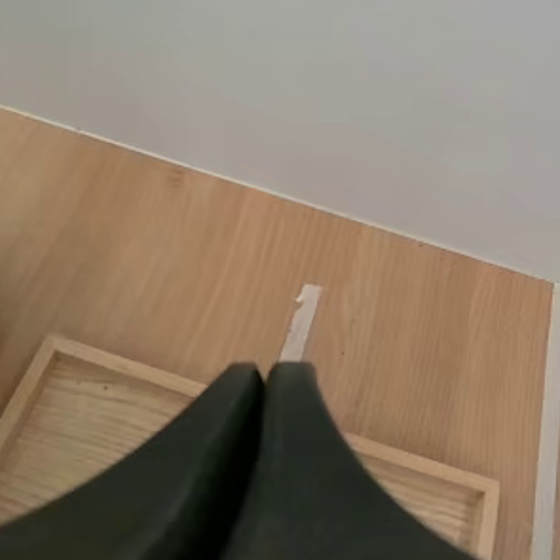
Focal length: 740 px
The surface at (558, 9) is 0.213 metres above the table.
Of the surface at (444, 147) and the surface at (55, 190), the surface at (444, 147) is higher.
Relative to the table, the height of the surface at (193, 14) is 0.140 metres.
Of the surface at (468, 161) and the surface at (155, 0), the surface at (155, 0) is higher.
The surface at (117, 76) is 0.071 metres above the table.
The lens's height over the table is 0.418 metres.
